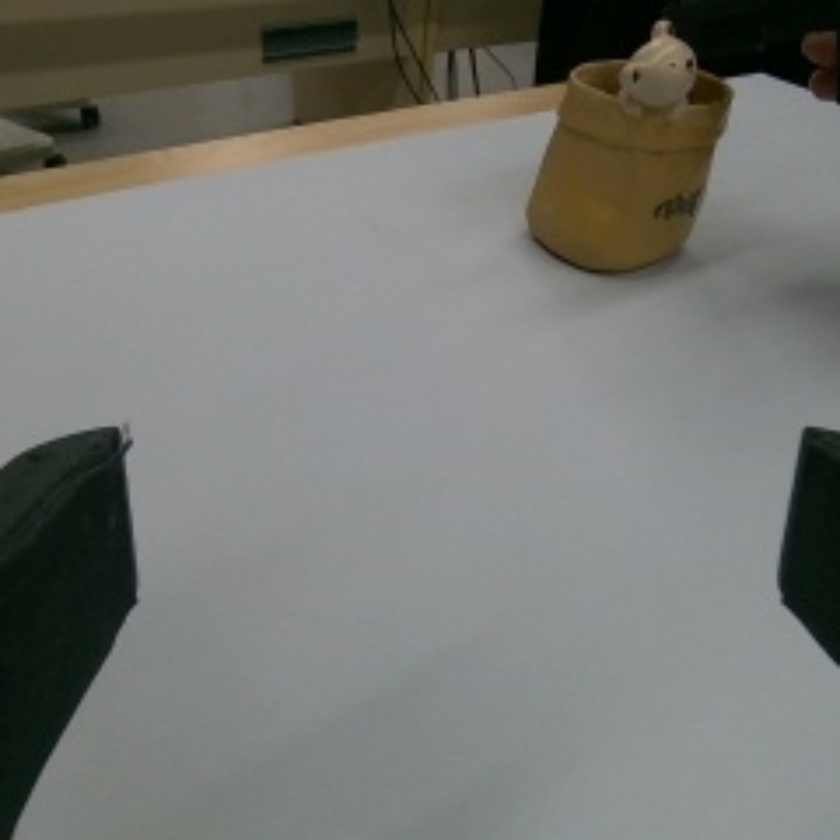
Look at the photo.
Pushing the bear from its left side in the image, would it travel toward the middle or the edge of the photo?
the edge

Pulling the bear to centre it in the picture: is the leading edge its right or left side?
left

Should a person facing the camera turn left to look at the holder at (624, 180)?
yes

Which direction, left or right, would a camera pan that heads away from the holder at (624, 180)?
left

